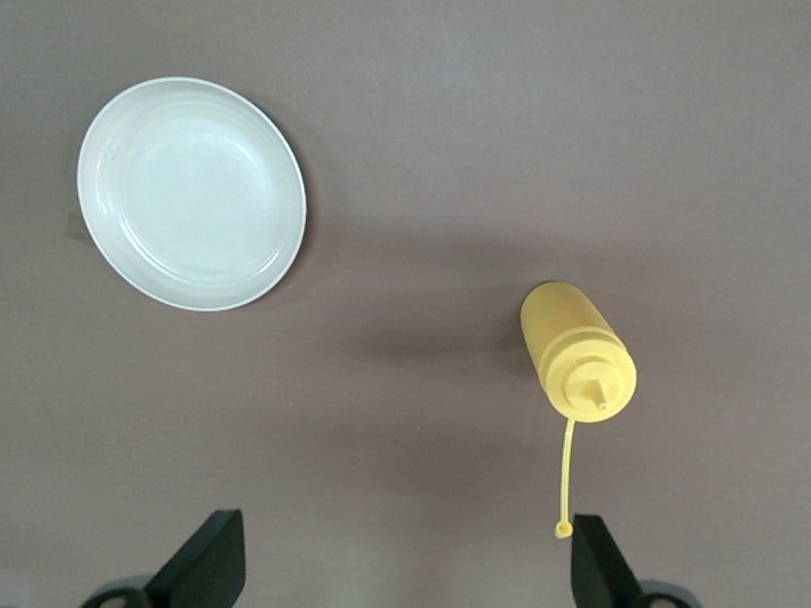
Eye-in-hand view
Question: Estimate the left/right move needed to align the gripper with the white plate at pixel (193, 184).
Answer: 21.5 centimeters left

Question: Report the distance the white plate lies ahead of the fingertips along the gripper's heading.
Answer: 35.5 centimeters

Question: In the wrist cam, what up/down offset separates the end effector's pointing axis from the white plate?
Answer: 14.4 centimeters up

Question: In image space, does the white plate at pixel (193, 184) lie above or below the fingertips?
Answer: above

